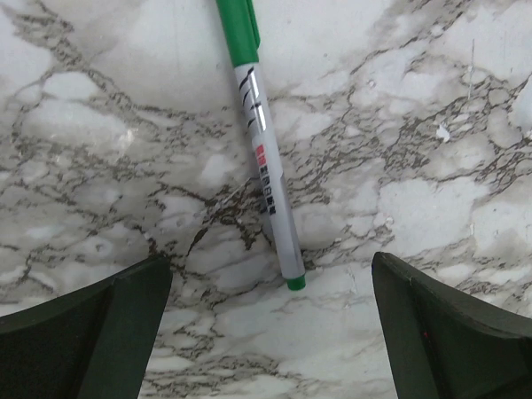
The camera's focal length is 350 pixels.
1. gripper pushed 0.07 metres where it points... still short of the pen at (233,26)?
No
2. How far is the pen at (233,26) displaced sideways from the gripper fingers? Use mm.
12 millimetres left
